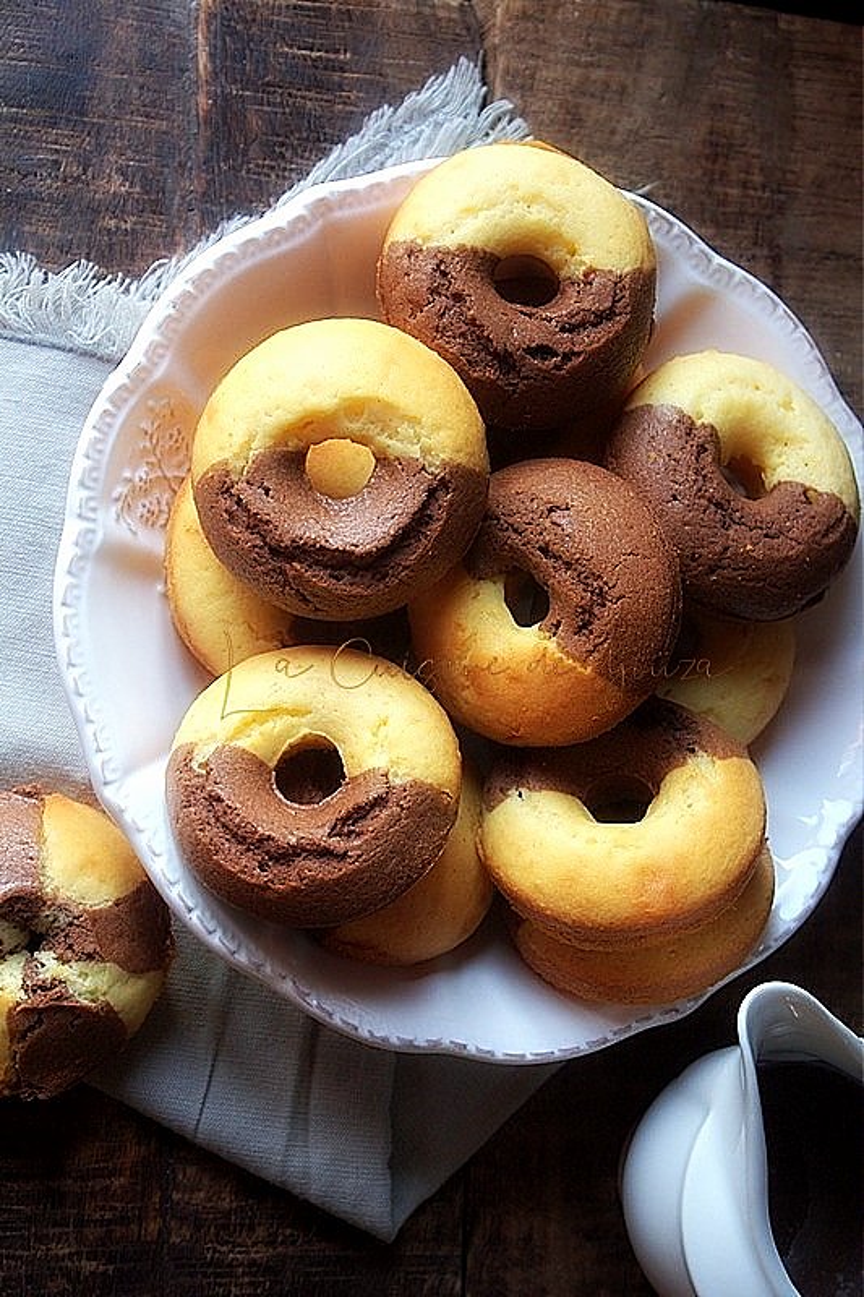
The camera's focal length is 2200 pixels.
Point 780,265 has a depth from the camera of 76.0 cm.
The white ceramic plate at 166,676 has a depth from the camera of 63.7 cm.
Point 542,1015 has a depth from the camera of 65.2 cm.
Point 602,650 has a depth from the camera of 60.8 cm.
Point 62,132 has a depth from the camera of 70.2 cm.
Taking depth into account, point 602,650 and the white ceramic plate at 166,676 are 12.8 cm apart.
